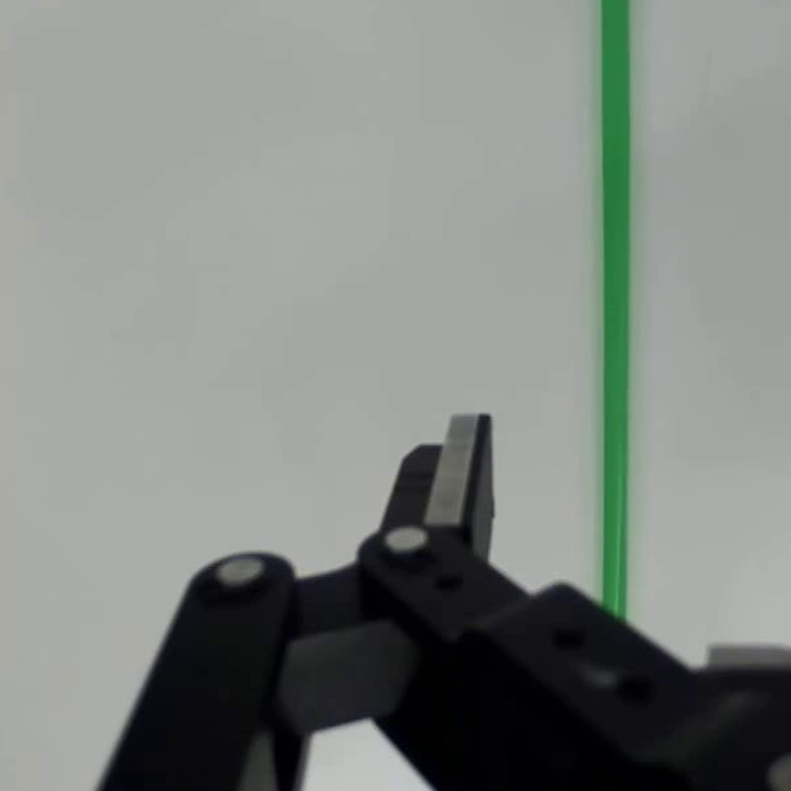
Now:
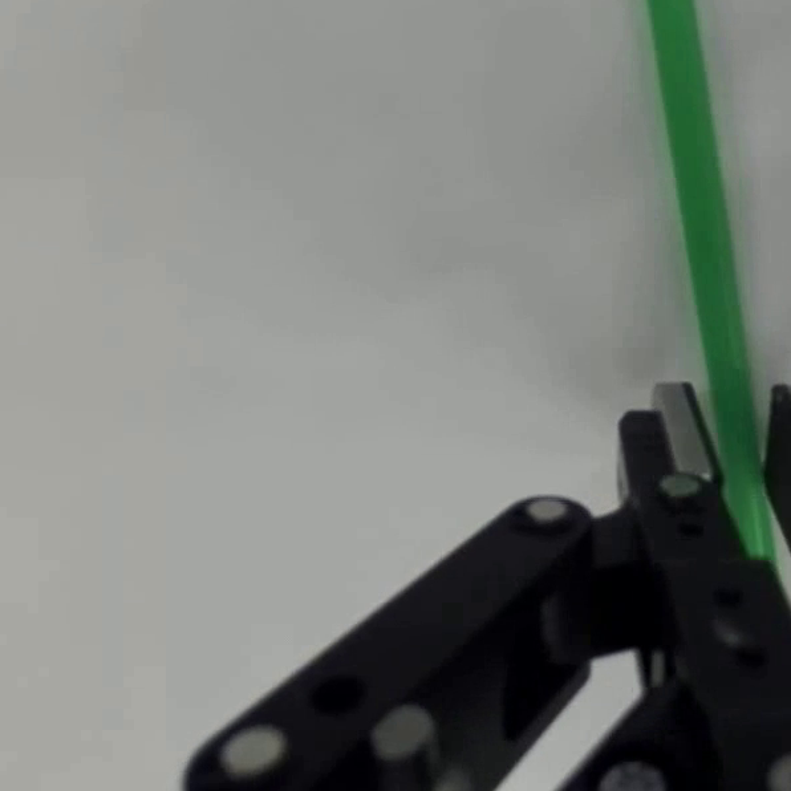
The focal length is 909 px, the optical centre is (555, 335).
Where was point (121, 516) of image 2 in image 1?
[164, 323]
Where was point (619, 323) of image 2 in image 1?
[499, 227]
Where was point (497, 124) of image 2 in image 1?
[433, 92]
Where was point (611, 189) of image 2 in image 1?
[500, 141]
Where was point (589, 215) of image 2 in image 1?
[486, 157]
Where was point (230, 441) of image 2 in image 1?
[242, 279]
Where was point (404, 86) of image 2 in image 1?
[377, 62]
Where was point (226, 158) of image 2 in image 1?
[260, 94]
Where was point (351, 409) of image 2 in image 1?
[323, 266]
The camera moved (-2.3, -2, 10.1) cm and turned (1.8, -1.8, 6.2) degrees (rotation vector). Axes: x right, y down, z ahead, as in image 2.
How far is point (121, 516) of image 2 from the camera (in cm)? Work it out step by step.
Same point in image 1: (164, 323)
Lens distortion: small
Corrected for the turn = (164, 323) rotated by (-1.8, 1.8, -6.2) degrees = (200, 392)
Shift in y = 392 − 516 = -124 px
Pixels from centre = 392 − 335 = 57 px
Depth = (focal length × move down − pixels from centre × move ahead) ÷ shift = (909 × (-2) − 57 × 10.1) ÷ (-124) = (-1818 − 575.7) ÷ (-124) = -2393.7 ÷ (-124) = 19.3 cm
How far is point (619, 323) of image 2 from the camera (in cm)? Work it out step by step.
Same point in image 1: (499, 227)
Lens distortion: small
Corrected for the turn = (499, 227) rotated by (-1.8, 1.8, -6.2) degrees = (518, 261)
Shift in x = 518 − 619 = -101 px
Pixels from centre = 518 − 555 = -37 px
Depth = (focal length × move right − pixels from centre × move ahead) ÷ shift = (909 × (-2.3) − (-37) × 10.1) ÷ (-101) = (-2090.7 − (-373.7)) ÷ (-101) = -1717 ÷ (-101) = 17.0 cm
